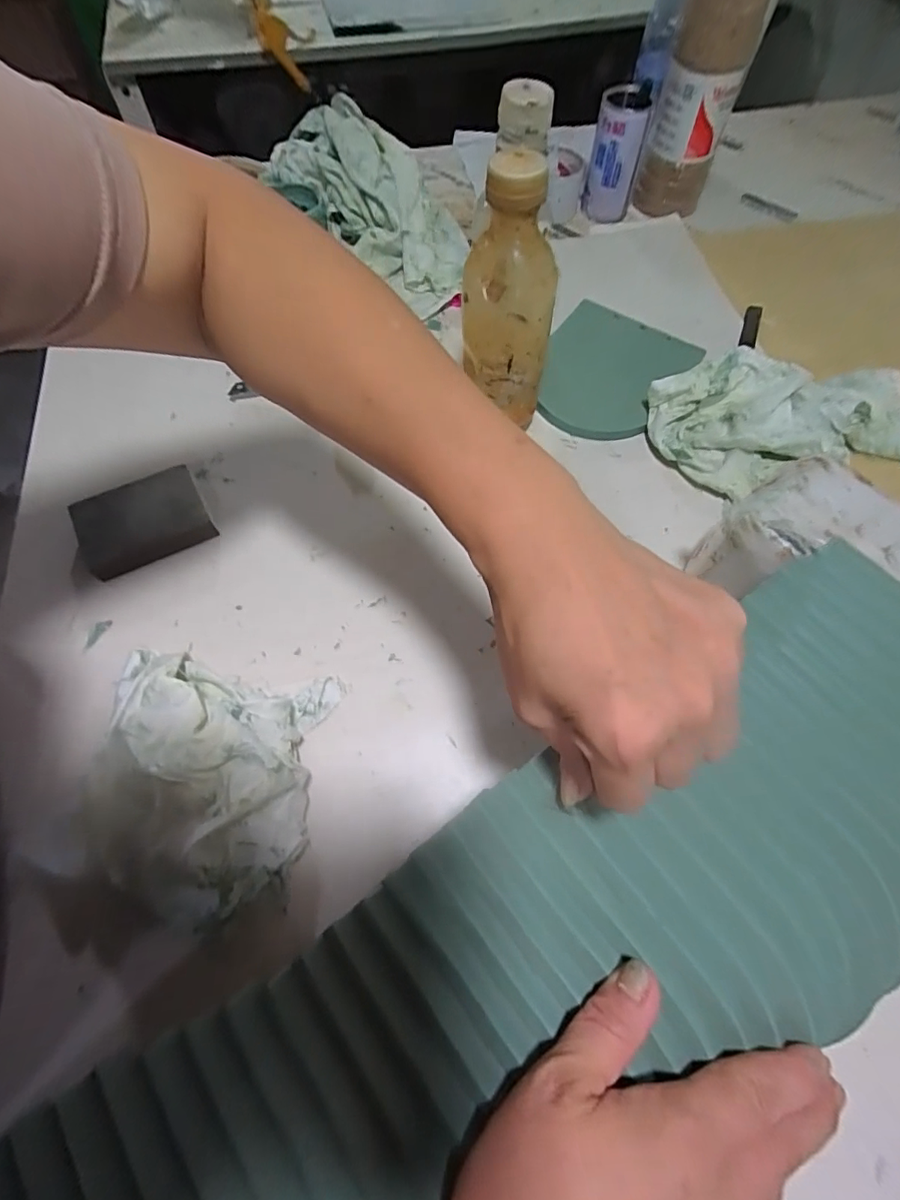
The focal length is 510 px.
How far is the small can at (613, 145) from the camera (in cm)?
67.3
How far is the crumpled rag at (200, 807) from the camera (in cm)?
32.1
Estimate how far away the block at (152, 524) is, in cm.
43.8
